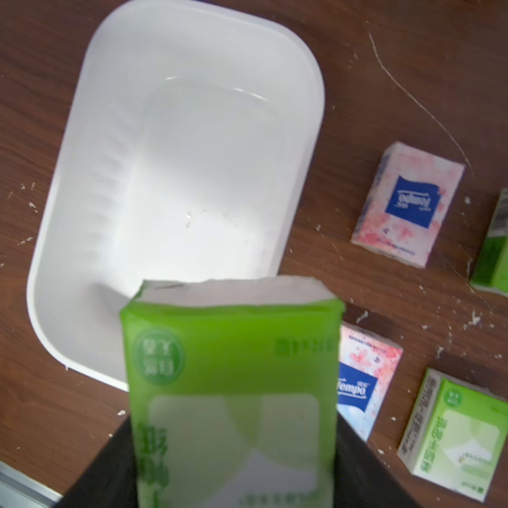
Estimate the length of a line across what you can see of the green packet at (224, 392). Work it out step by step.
True size ~ 5.3 cm
Edges: (129, 392), (337, 392)
Size in pixels = 337 - 129 = 208 px
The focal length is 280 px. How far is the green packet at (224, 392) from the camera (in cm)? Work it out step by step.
Distance = focal length * true size / size in pixels = 280 * 5.3 / 208 = 7.1 cm
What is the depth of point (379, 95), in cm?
24.7
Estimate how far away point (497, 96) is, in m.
0.236
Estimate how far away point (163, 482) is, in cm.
7.4
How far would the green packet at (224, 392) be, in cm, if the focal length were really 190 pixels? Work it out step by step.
Distance = focal length * true size / size in pixels = 190 * 5.3 / 208 = 4.8 cm
